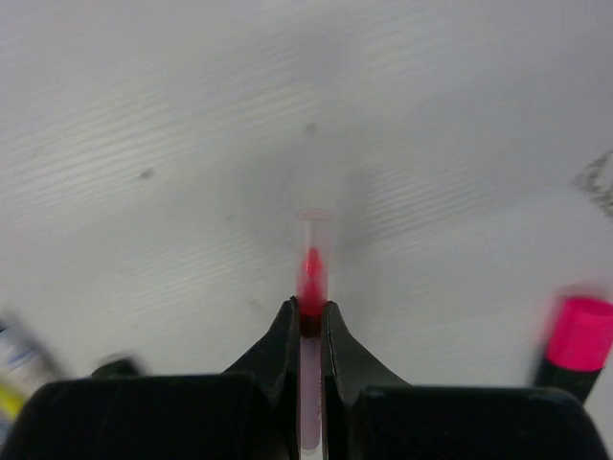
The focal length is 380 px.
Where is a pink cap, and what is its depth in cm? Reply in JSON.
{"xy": [581, 337], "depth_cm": 17.2}
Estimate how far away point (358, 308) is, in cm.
18.5
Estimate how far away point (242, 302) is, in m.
0.184
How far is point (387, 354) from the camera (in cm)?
19.6
